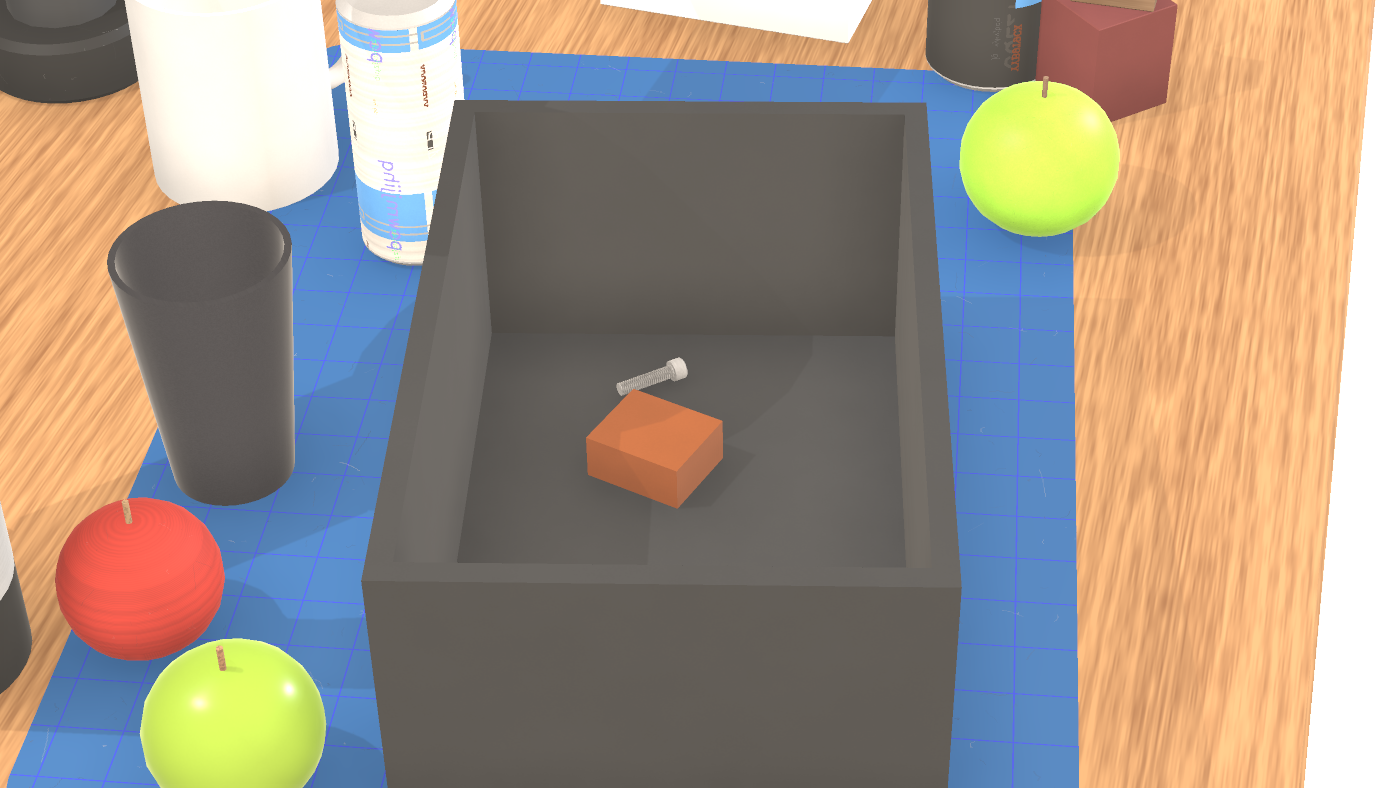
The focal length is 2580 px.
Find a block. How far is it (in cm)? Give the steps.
Position in the image: (655, 448)
Opposite edges: (598, 426), (712, 469)
Size in the image = √((712 - 598)² + (469 - 426)²) = 122 px
Real size ≈ 5.1 cm
Depth = focal length × real size / size in the image = 2580 × 5.1 / 122 = 107.9 cm
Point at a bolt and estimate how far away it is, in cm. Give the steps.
Position in the image: (655, 376)
Opposite edges: (617, 389), (685, 366)
Size in the image = √((685 - 617)² + (389 - 366)²) = 72 px
Real size ≈ 3.2 cm
Depth = focal length × real size / size in the image = 2580 × 3.2 / 72 = 114.7 cm
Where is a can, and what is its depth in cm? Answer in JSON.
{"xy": [399, 114], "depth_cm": 115.0}
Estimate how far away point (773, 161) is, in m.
1.099
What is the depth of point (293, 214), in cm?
124.1
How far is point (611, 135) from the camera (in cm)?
109.3
